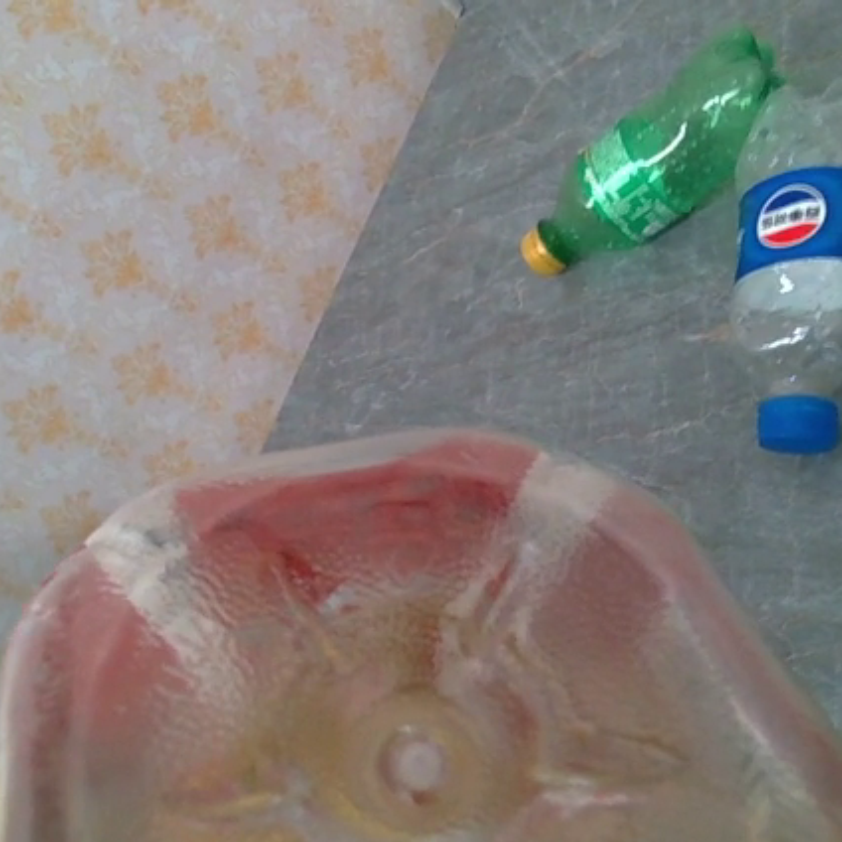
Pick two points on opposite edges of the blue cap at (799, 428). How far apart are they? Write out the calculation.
Real span ≈ 2.4 cm
Opposite edges: (799, 396), (799, 453)
Span in the image = 453 - 396 = 57 px
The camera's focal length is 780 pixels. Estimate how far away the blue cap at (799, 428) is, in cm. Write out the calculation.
Depth = focal length * real span / span in the image = 780 * 2.4 / 57 = 32.8 cm
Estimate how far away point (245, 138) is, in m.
0.67
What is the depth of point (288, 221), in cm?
71.1
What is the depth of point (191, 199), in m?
0.65
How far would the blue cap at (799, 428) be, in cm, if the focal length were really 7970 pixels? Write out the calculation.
Depth = focal length * real span / span in the image = 7970 * 2.4 / 57 = 335.6 cm
